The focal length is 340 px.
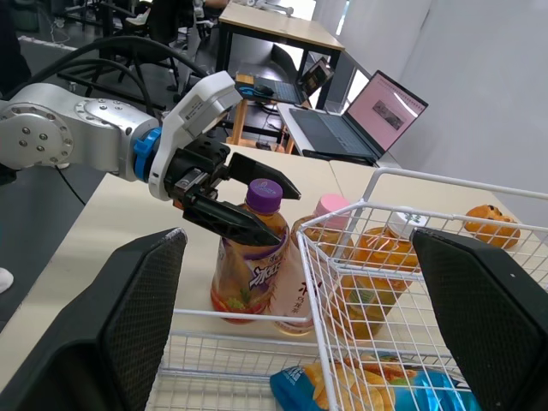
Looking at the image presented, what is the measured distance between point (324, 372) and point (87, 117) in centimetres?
25.5

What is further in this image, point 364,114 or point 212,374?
point 364,114

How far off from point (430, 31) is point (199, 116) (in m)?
1.270

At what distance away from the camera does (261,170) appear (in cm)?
31.7

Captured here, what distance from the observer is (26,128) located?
0.822 ft

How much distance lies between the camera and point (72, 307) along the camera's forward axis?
2.37 inches

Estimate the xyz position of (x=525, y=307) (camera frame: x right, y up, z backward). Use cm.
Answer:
(4.6, -1.9, -6.1)

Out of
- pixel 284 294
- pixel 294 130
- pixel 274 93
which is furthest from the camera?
pixel 274 93

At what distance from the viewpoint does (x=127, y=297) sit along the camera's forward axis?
63 mm

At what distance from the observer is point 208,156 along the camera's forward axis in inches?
10.77

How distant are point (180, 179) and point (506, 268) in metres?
0.238

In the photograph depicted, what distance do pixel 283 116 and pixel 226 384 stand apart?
1012 millimetres

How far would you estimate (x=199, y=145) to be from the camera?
276mm

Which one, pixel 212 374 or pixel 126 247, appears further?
pixel 212 374

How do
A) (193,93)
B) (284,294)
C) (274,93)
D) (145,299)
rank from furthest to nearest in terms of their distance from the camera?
(274,93)
(284,294)
(193,93)
(145,299)

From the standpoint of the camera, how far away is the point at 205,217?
10.07 inches

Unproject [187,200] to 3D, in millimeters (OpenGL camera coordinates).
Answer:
(-66, 5, -256)

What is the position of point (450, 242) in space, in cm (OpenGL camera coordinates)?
(4.4, -0.9, -8.3)

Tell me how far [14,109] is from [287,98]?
1.403 m

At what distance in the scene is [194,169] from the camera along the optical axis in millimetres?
271

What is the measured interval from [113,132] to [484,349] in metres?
0.276

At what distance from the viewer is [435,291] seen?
0.296 ft

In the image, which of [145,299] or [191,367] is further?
[191,367]
